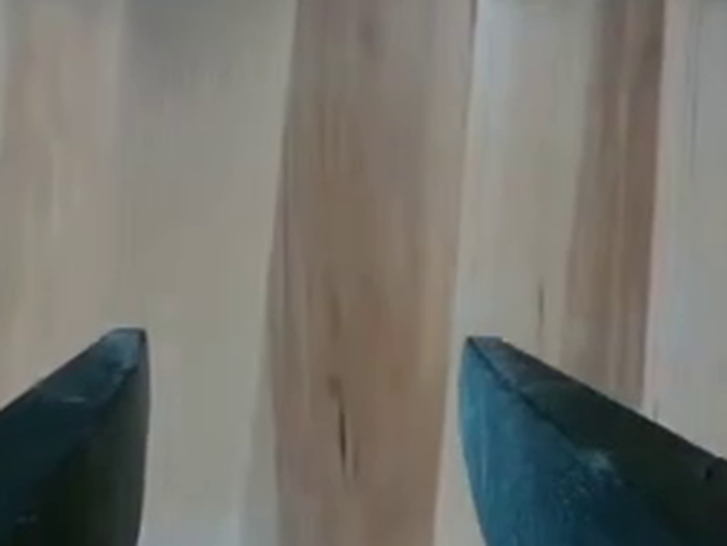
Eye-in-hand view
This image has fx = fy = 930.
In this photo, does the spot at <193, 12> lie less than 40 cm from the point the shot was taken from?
yes
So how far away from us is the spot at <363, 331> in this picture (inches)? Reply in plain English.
The spot at <363, 331> sits 8.9 in from the camera.
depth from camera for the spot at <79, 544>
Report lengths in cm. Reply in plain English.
The distance from the camera to the spot at <79, 544> is 7.7 cm.
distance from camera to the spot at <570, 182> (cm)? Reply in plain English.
The range from the camera to the spot at <570, 182> is 22.9 cm.
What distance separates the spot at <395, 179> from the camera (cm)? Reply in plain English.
The spot at <395, 179> has a depth from the camera of 22.8 cm.
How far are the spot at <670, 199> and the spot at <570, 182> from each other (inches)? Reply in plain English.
The vector from the spot at <670, 199> to the spot at <570, 182> has a length of 0.9 in.
